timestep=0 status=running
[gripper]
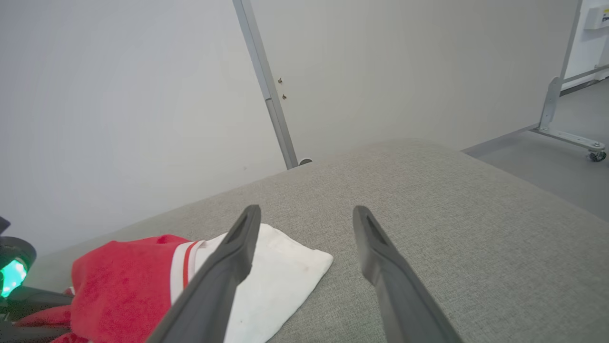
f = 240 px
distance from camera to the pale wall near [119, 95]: 44 centimeters
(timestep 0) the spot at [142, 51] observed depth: 42 centimeters
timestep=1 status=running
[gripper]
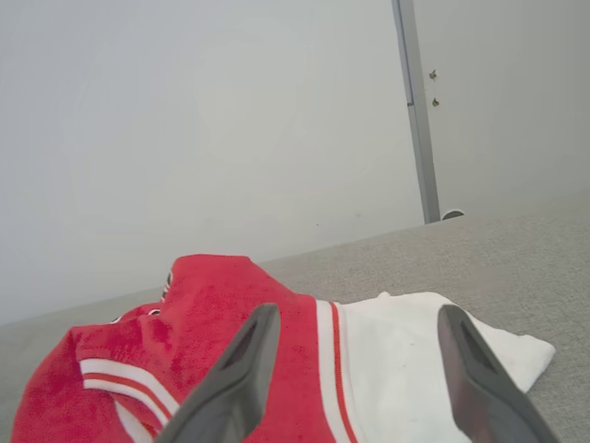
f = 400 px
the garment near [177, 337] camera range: 20 centimeters
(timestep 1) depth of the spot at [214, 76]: 53 centimeters
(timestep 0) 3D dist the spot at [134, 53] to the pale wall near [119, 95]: 8 centimeters
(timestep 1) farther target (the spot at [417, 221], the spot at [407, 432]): the spot at [417, 221]
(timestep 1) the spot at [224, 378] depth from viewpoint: 8 centimeters
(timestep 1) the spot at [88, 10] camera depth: 51 centimeters
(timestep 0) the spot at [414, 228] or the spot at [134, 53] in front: the spot at [414, 228]
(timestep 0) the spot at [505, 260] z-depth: 19 centimeters
